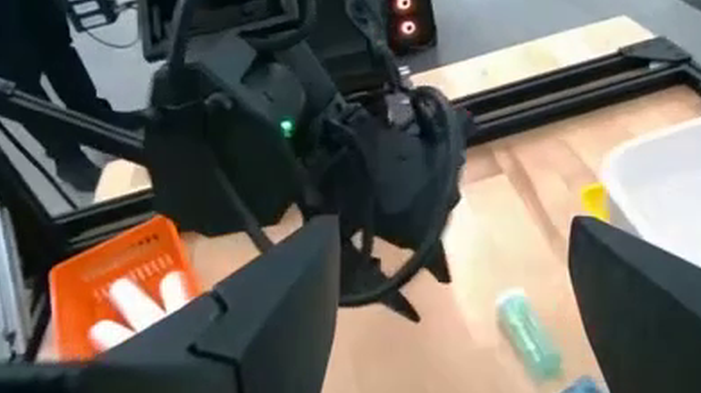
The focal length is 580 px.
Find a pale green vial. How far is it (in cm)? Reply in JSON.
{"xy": [526, 331], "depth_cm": 44.0}
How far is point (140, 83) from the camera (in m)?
2.80
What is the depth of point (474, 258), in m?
0.52
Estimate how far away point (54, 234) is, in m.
0.60
